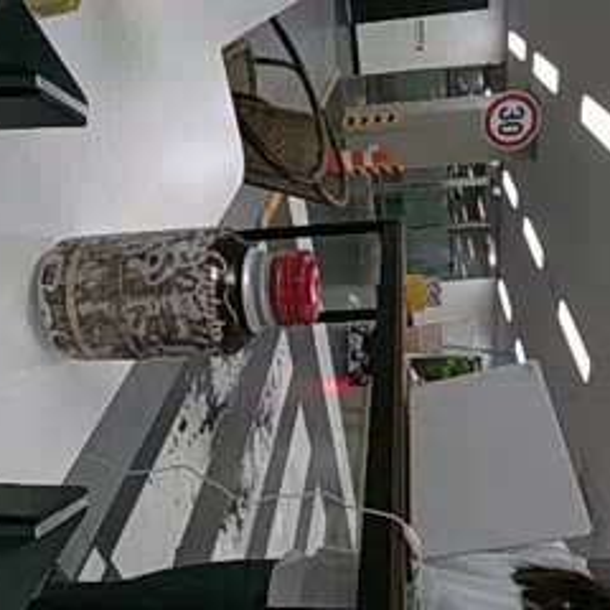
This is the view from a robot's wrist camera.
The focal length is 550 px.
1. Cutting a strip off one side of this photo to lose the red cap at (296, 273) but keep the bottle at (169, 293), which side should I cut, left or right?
right
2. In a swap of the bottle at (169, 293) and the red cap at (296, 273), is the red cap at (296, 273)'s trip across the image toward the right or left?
left
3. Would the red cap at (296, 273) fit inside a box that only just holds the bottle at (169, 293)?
yes
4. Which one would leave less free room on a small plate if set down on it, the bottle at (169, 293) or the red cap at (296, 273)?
the bottle
